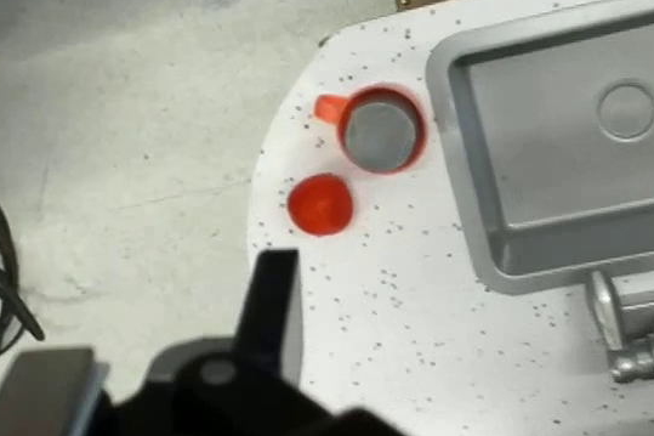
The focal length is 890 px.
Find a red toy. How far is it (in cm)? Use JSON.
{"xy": [320, 205], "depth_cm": 59.3}
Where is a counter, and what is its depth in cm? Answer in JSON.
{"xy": [398, 347], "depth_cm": 65.0}
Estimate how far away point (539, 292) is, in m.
0.620
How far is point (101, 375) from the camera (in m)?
0.114
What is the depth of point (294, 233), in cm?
63.4
